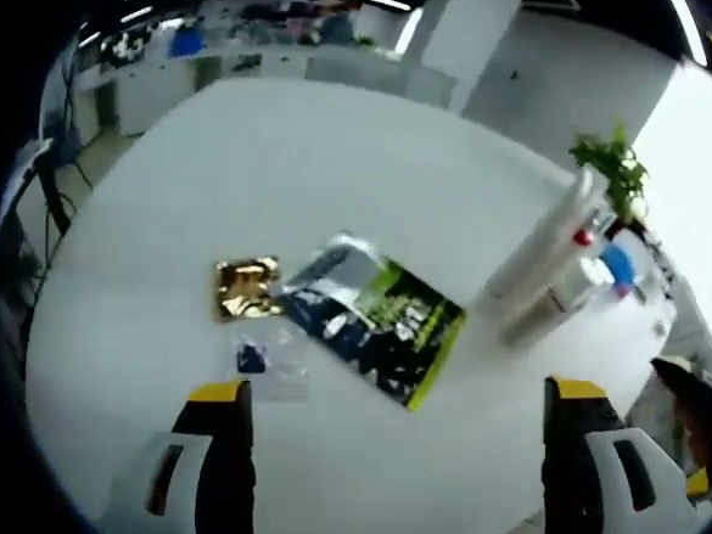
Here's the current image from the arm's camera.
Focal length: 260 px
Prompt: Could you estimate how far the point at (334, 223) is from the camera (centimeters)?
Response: That's 29.1 centimeters.

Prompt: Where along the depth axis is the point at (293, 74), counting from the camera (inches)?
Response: I'd say 64.0 inches.

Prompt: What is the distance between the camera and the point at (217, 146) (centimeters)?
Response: I'd say 35.2 centimeters.

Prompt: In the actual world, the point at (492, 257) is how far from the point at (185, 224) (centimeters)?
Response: Close to 39.0 centimeters.

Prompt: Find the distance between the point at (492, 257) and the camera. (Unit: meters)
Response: 0.322 meters or so.

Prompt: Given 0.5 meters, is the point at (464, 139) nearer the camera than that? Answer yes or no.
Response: No.

